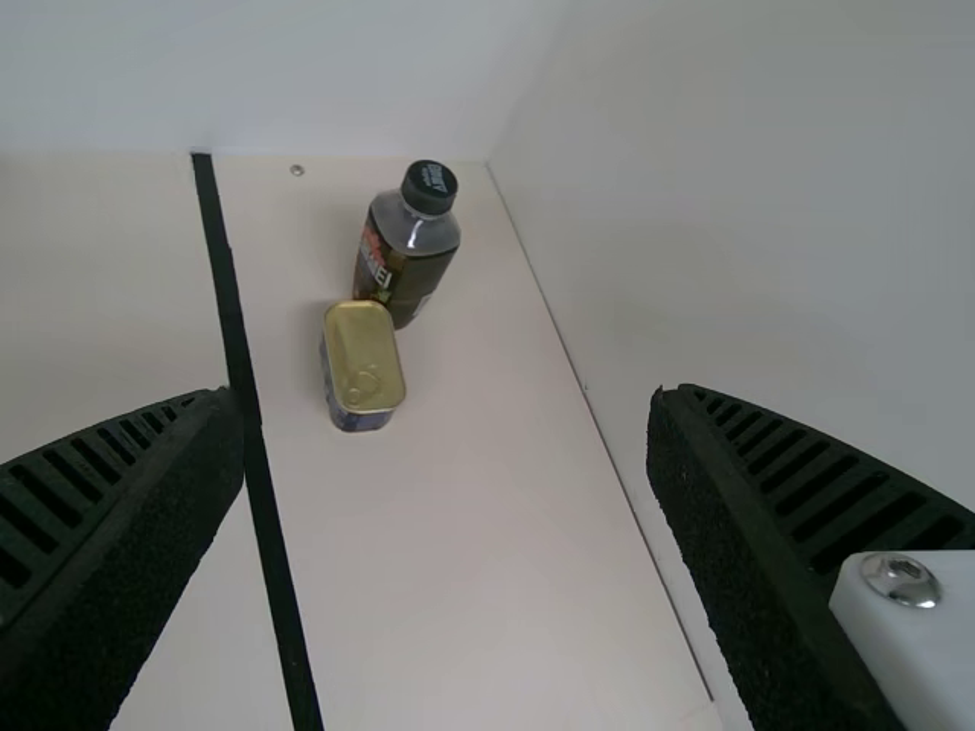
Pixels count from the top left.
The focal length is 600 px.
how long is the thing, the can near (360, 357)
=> 10.6 cm
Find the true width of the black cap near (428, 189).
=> 3.9 cm
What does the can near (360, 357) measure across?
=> 5.8 cm
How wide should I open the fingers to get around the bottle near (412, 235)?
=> 7.0 cm
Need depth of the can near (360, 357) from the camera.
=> 47.6 cm
